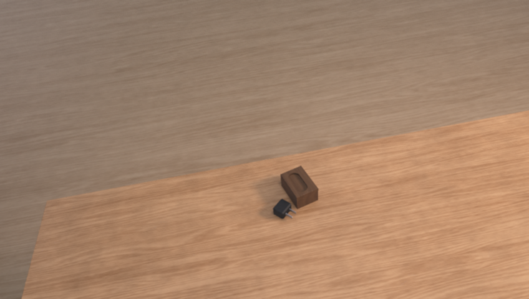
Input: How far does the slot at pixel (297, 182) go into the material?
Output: About 0.5 centimeters.
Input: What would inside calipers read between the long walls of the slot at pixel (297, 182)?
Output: About 2.4 centimeters.
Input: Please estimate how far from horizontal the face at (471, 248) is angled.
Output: About 0°.
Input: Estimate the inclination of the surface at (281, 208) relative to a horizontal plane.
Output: About 2°.
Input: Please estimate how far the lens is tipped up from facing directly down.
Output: About 45°.
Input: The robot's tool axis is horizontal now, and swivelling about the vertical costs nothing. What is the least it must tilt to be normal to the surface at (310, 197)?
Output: About 0°.
